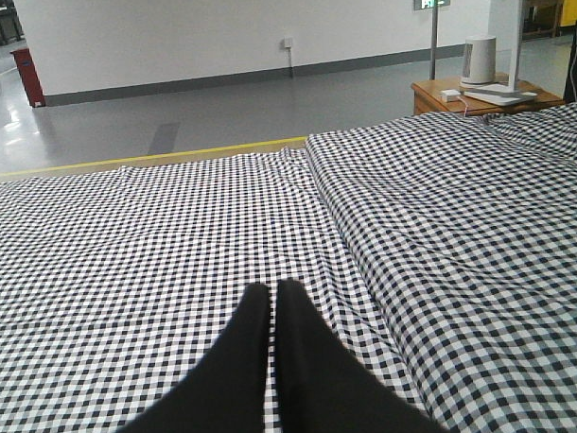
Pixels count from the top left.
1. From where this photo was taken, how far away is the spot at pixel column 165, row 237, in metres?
1.068 metres
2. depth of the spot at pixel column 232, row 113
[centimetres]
377.0 centimetres
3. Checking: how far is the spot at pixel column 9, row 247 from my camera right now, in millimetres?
1111 millimetres
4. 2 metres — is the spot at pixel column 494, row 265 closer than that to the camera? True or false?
true
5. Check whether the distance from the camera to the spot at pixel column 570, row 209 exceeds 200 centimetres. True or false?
false
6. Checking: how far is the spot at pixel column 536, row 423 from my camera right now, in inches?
19.4 inches
